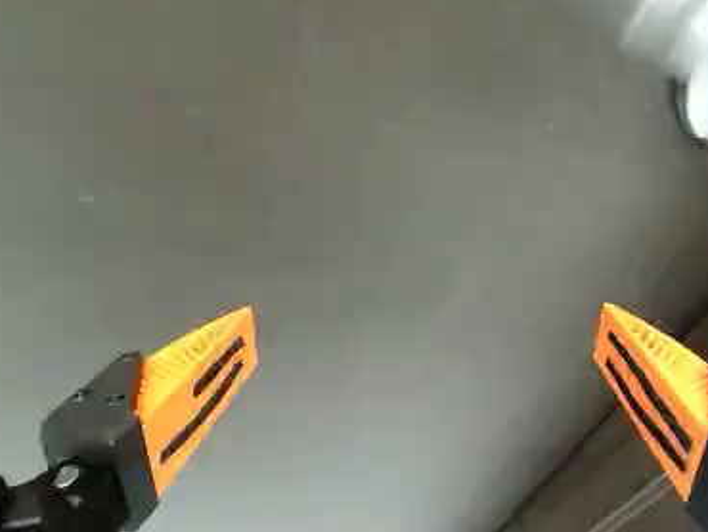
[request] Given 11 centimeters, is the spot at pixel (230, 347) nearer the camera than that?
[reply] no
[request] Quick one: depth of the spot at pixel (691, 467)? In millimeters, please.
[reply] approx. 117 millimeters
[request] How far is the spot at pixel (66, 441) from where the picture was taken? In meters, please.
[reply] approx. 0.117 meters
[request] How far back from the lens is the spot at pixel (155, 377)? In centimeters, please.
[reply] approx. 14.8 centimeters
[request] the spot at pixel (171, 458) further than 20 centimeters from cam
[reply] no
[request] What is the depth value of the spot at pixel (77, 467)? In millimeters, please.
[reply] approx. 117 millimeters
